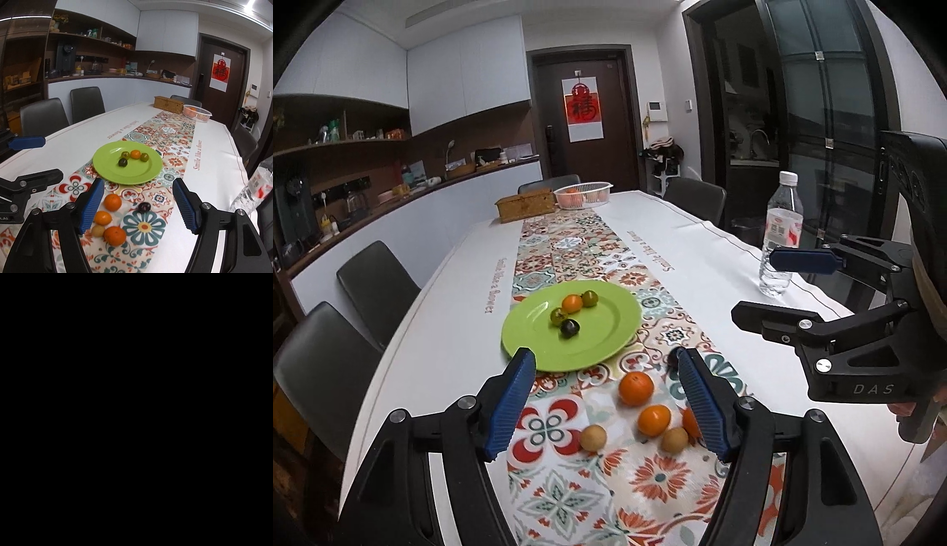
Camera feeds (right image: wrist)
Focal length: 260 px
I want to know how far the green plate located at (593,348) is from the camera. 14 inches.
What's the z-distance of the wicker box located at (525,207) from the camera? 41 inches.
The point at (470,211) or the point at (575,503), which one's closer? The point at (575,503).
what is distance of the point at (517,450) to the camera 9 inches.
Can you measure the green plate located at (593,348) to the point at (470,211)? 77 inches.
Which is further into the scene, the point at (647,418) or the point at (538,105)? The point at (538,105).
